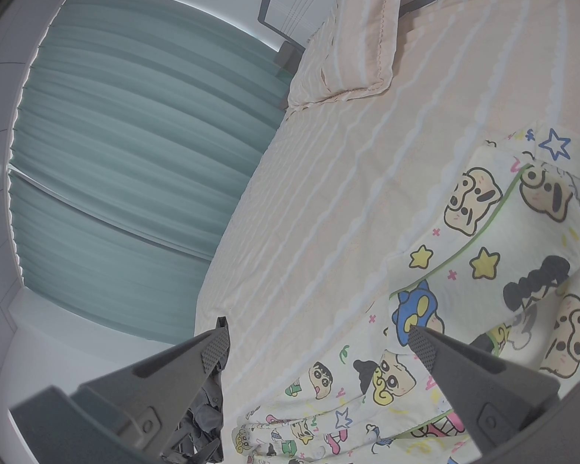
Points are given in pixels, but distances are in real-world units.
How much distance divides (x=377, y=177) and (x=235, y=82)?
1.464 metres

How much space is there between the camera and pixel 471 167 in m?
0.115

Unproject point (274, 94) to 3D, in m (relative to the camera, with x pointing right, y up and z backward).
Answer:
(-0.143, 1.032, -1.269)

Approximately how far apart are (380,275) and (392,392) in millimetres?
112

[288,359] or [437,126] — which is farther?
[288,359]

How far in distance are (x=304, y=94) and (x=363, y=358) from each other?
78.1cm

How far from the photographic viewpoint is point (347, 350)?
6.63 inches

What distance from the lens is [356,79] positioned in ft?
1.108

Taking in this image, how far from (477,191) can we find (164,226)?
1.828 m

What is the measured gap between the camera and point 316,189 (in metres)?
0.374

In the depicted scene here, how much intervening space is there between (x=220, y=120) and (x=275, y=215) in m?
1.143

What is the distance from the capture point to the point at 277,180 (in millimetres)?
639

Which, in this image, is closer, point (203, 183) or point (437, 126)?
point (437, 126)

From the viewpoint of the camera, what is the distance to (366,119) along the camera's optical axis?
30.3cm

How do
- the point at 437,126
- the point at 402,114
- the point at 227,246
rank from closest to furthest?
the point at 437,126
the point at 402,114
the point at 227,246

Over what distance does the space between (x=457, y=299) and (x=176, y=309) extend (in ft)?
7.746

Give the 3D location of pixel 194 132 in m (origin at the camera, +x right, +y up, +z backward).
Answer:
(-0.701, 0.712, -1.235)

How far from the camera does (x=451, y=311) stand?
0.312 ft

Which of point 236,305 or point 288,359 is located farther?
point 236,305

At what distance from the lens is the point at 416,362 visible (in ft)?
0.317

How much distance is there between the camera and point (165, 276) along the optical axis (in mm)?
1671

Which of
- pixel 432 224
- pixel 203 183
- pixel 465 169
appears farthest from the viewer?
pixel 203 183

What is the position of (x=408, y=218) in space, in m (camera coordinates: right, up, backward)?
(0.123, 0.015, -0.177)
